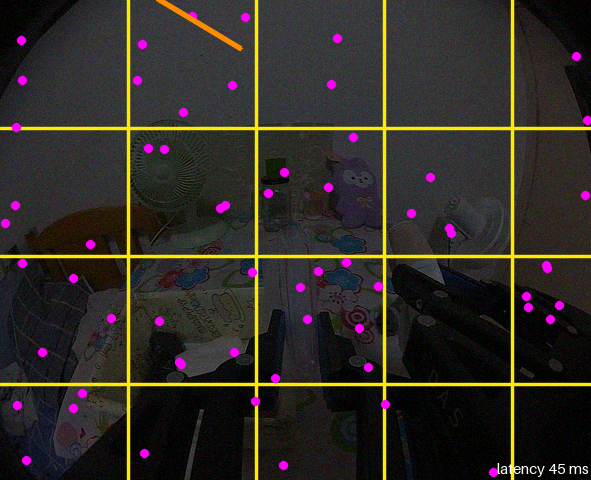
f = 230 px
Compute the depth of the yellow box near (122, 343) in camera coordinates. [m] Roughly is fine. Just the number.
0.19
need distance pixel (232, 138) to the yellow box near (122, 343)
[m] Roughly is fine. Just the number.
0.59
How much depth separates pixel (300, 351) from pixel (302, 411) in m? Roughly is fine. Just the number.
0.09
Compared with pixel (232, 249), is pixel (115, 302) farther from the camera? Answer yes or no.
no
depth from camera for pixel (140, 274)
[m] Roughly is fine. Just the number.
0.44
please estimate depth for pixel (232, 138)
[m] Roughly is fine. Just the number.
0.58
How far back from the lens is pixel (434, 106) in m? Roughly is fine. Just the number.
0.56
